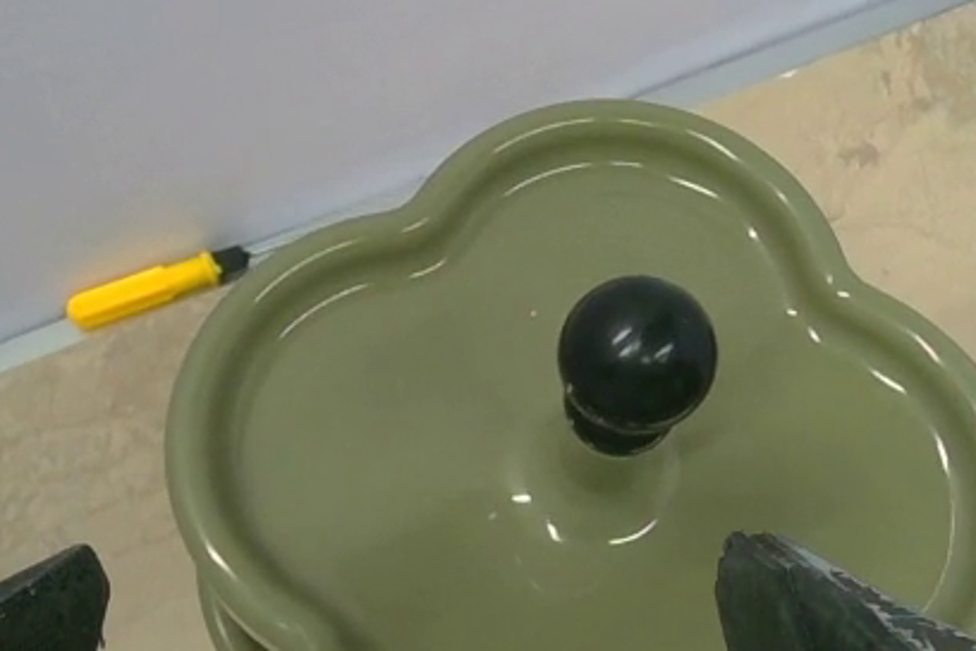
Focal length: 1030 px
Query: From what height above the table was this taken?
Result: ~48.0 cm
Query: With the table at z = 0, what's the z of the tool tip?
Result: ~33.5 cm
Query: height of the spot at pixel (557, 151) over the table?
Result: ~25.1 cm
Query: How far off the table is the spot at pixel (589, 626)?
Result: ~24.3 cm
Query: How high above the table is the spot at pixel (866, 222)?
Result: ~0.0 cm
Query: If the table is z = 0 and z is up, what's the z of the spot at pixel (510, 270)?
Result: ~24.5 cm
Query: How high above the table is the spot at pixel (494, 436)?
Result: ~24.4 cm
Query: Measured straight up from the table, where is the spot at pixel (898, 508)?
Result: ~24.3 cm
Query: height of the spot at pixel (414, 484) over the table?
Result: ~24.4 cm
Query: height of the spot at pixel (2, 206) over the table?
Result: ~7.5 cm
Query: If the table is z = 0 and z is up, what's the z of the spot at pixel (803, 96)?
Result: ~0.0 cm
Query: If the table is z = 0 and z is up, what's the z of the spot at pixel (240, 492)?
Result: ~24.7 cm
